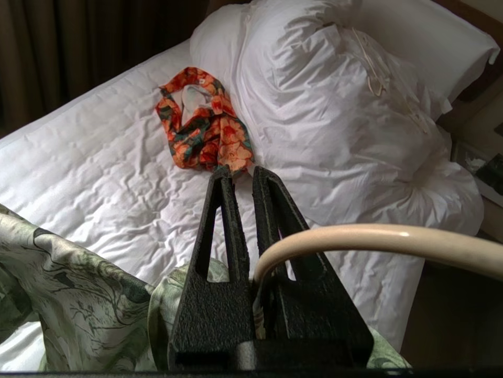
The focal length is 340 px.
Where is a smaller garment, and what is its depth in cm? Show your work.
Pixel: (207, 133)
Endpoints: (167, 135), (234, 112)
Span in the image = sqrt((234 - 167)^2 + (135 - 112)^2) = 71 px
Real span: about 22.3 cm
Depth = focal length * real span / span in the image = 340 * 22.3 / 71 = 106.8 cm
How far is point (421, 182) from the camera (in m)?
1.07
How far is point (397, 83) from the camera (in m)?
1.06
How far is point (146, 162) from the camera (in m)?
1.00
